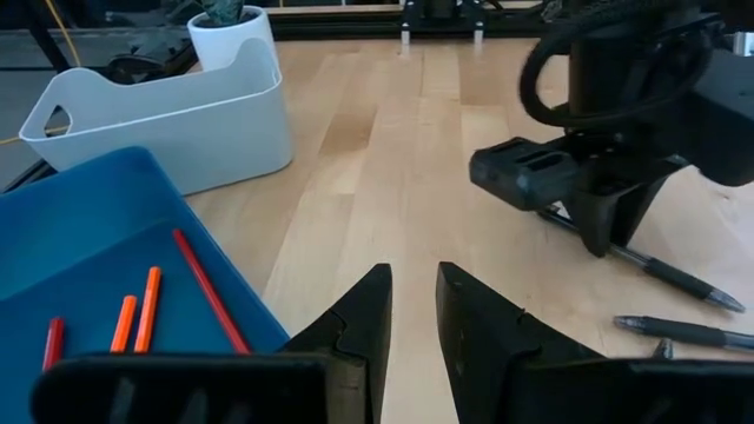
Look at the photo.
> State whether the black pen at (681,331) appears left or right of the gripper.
right
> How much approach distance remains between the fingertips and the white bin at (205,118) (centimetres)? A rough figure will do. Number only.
21
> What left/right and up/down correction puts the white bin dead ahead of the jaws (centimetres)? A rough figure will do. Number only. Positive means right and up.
(-15, 3)
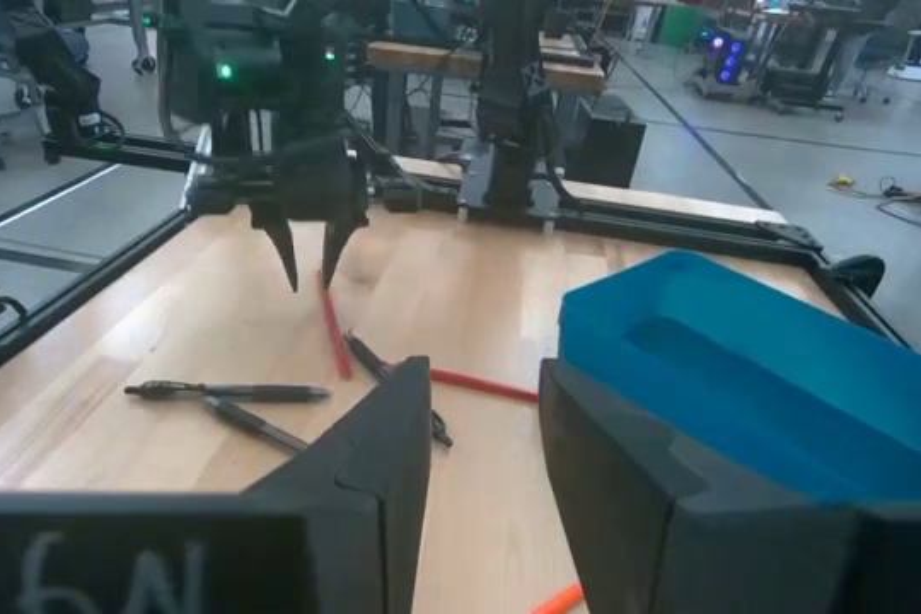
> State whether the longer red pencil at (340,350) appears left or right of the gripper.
left
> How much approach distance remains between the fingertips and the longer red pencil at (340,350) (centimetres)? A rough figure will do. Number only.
31
